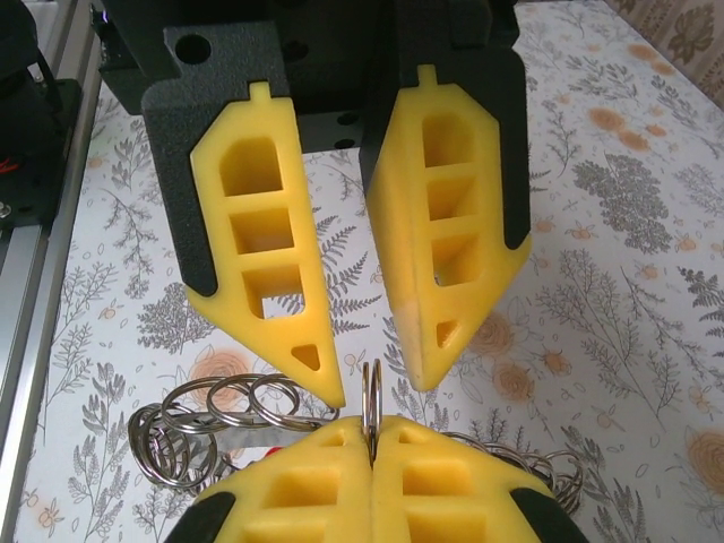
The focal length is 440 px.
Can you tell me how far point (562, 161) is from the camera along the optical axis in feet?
1.478

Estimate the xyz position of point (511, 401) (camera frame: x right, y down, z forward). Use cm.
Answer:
(10.1, 9.0, 30.4)

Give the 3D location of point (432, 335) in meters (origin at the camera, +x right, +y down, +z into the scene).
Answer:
(0.014, 0.014, 0.094)

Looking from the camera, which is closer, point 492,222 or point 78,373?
point 492,222

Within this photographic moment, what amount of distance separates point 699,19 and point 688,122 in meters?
0.183

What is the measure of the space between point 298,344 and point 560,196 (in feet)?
1.310

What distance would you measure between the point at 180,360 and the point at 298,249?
25.8 cm

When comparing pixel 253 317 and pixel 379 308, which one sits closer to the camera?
pixel 253 317

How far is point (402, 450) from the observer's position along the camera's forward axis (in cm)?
7.4

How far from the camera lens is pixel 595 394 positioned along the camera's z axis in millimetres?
310

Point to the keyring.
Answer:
(216, 408)

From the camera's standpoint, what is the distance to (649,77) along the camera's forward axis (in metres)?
0.554

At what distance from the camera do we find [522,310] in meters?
0.347

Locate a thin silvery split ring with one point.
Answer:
(370, 390)

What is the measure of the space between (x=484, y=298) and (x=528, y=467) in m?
0.228

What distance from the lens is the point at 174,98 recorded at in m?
0.080

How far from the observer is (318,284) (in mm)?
87

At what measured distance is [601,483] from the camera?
0.908ft

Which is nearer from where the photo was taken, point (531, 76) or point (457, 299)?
point (457, 299)
